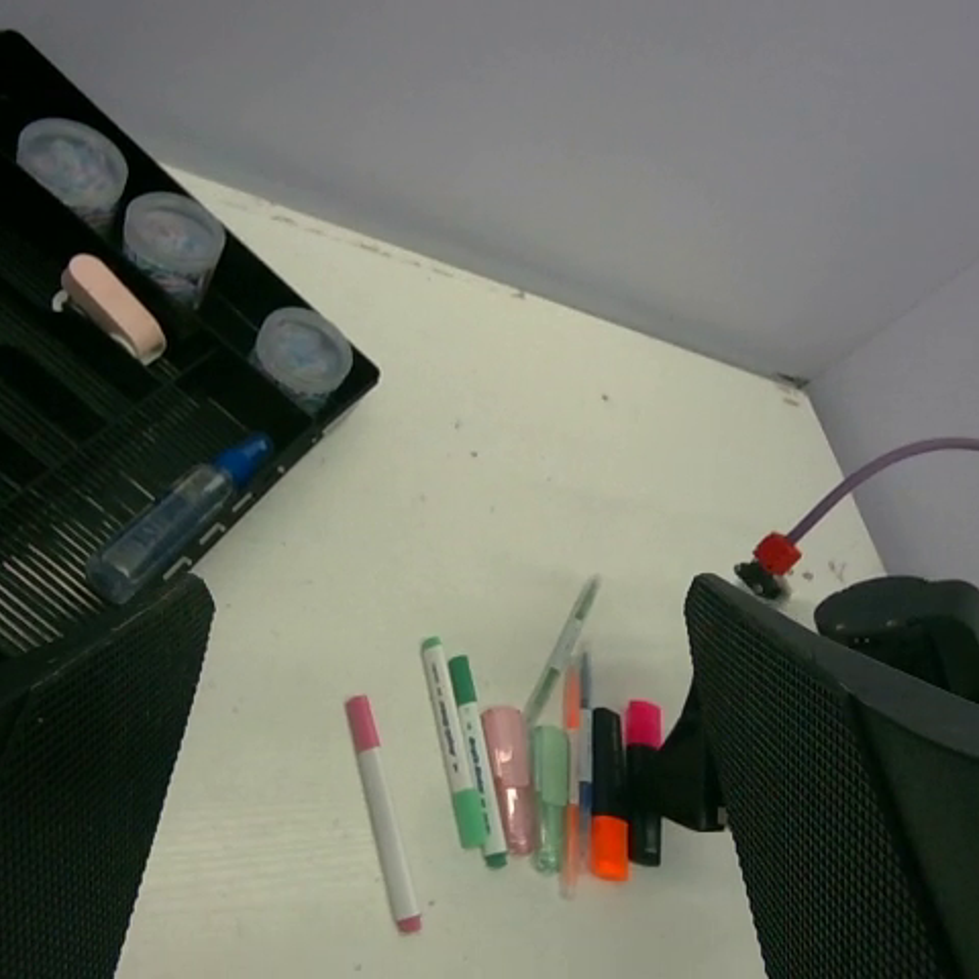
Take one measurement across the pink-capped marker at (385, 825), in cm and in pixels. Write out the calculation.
Real size ≈ 12.2 cm
Opposite edges: (355, 696), (411, 932)
Apparent size = sqrt((411 - 355)^2 + (932 - 696)^2) = 243 px
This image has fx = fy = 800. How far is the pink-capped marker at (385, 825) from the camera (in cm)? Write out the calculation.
Distance from the camera = focal length * real size / apparent size = 800 * 12.2 / 243 = 40.2 cm
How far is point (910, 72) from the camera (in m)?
0.645
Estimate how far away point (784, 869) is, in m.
0.106
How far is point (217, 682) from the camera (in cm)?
41.3
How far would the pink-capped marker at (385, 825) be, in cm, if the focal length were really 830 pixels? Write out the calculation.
Distance from the camera = focal length * real size / apparent size = 830 * 12.2 / 243 = 41.7 cm
